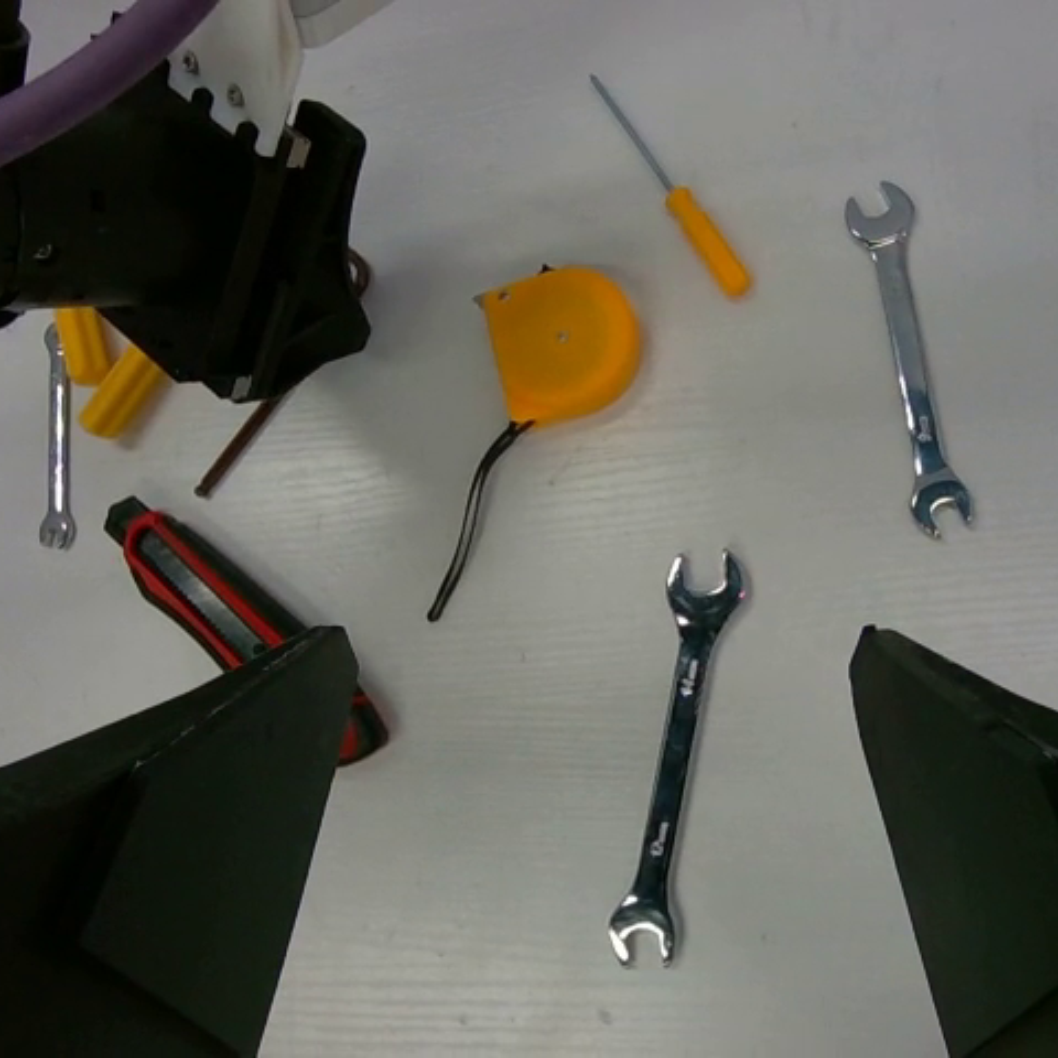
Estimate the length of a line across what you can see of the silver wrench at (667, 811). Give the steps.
Actual size: about 12.1 cm
Endpoints: (647, 932), (705, 591)
Apparent size = sqrt((705 - 647)^2 + (932 - 591)^2) = 346 px
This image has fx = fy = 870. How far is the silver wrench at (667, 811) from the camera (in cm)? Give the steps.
Distance from the camera = focal length * actual size / apparent size = 870 * 12.1 / 346 = 30.4 cm
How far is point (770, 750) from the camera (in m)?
0.305
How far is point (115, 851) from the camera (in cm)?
7.9
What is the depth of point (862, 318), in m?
0.322
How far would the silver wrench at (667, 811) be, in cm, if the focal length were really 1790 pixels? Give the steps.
Distance from the camera = focal length * actual size / apparent size = 1790 * 12.1 / 346 = 62.6 cm
